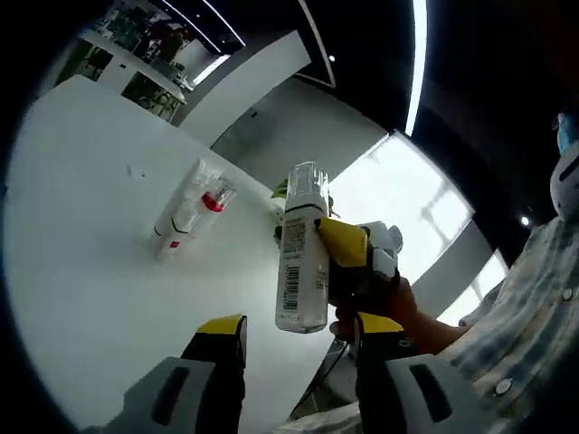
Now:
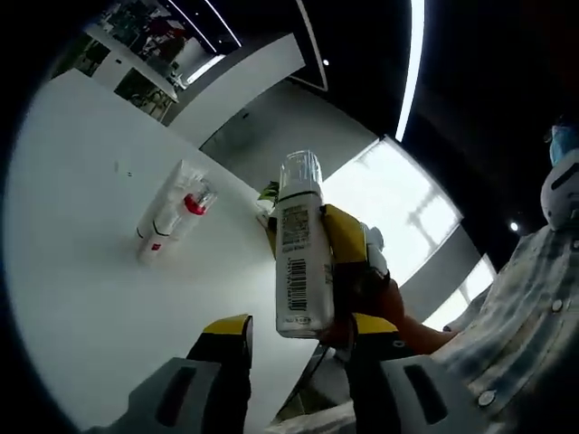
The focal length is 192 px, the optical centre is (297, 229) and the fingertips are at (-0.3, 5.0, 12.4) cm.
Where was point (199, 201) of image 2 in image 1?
[217, 198]
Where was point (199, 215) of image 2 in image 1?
[218, 212]
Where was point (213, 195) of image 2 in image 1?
[231, 192]
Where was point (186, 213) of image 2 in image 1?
[205, 211]
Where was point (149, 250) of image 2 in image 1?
[167, 247]
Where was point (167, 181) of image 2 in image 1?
[184, 180]
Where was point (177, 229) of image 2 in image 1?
[196, 226]
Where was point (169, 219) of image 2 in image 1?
[188, 216]
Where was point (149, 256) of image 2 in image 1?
[167, 253]
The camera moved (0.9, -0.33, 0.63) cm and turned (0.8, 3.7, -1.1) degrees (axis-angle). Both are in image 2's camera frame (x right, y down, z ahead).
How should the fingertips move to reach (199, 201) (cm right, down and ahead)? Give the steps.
In image 1: (217, 198)
Lens distortion: small
Corrected for the turn = (217, 198) rotated by (-0.8, -3.7, 1.1) degrees = (203, 198)
Disparity in x = 203 - 199 = 4 px, too small to triangulate
Depth by eye: about 28.1 cm
Right of the camera: about -16.1 cm
Down from the camera: about -4.6 cm
From the fingertips = (right, down, depth) - fingertips = (-16.1, -4.6, 28.1) - (-0.3, 5.0, 12.4) = (-15.8, -9.6, 15.7) cm
If I closed now, would that point be between the fingertips? no
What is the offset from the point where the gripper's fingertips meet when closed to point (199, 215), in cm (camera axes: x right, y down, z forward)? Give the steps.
In image 1: (218, 212)
Lens distortion: small
Corrected for the turn = (218, 212) rotated by (-0.8, -3.7, 1.1) degrees = (204, 213)
Disparity in x = 204 - 199 = 5 px, too small to triangulate
Depth by eye: about 29.1 cm
Right of the camera: about -16.5 cm
Down from the camera: about -2.3 cm
From the fingertips = (right, down, depth) - fingertips = (-16.5, -2.3, 29.1) - (-0.3, 5.0, 12.4) = (-16.2, -7.3, 16.7) cm
If I closed now, would that point be between the fingertips? no
